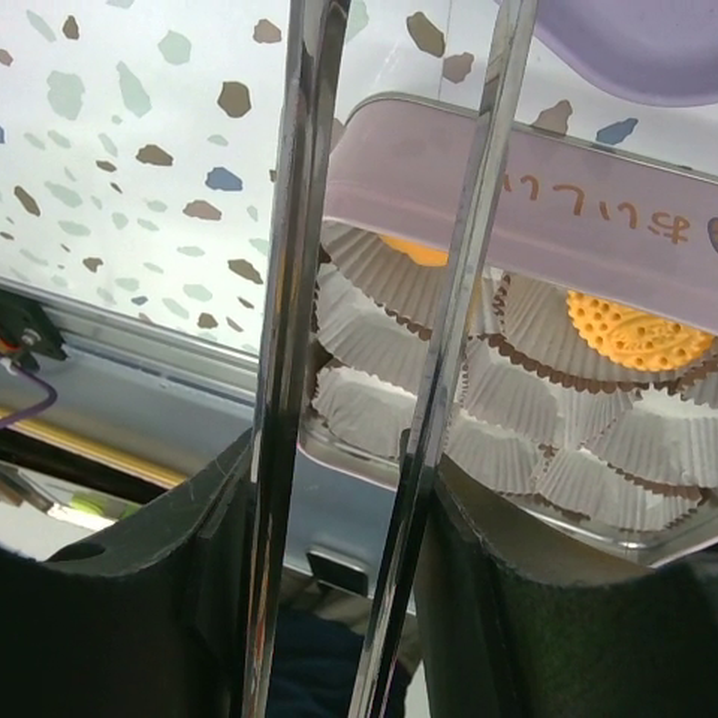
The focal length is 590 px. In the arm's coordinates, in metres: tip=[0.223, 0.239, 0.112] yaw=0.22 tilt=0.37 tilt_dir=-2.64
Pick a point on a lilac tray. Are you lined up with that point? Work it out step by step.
Lilac tray: at (673, 53)
Going straight down, the gripper lands at: (444, 182)
Offset right in the picture ≈ 0.052 m
Offset up in the picture ≈ 0.058 m
Picture right, in the arm's axes = (cos(yaw), sin(yaw)) = (cos(0.22), sin(0.22)) = (0.976, 0.218)
Picture up, in the arm's axes = (-sin(yaw), cos(yaw)) = (-0.218, 0.976)
Move = offset right * picture right + offset up * picture up = 0.052 * (0.976, 0.218) + 0.058 * (-0.218, 0.976) = (0.038, 0.068) m
Goal = tip + move = (0.223, 0.239) + (0.038, 0.068) = (0.261, 0.307) m
Distance to move = sqrt(0.038^2 + 0.068^2) = 0.078 m
Lined up (within 0.02 m)? 0.078 >= 0.02, so no
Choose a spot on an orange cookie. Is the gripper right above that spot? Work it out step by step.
Orange cookie: at (646, 343)
Going straight down, the gripper lands at: (444, 182)
Offset right in the picture ≈ 0.079 m
Offset up in the picture ≈ -0.021 m
Picture right, in the arm's axes = (cos(yaw), sin(yaw)) = (cos(0.22), sin(0.22)) = (0.976, 0.218)
Picture up, in the arm's axes = (-sin(yaw), cos(yaw)) = (-0.218, 0.976)
Move = offset right * picture right + offset up * picture up = 0.079 * (0.976, 0.218) + (-0.021) * (-0.218, 0.976) = (0.082, -0.003) m
Goal = tip + move = (0.223, 0.239) + (0.082, -0.003) = (0.305, 0.236) m
Distance to move = sqrt(0.082^2 + (-0.003)^2) = 0.082 m
Lined up (within 0.02 m)? 0.082 >= 0.02, so no
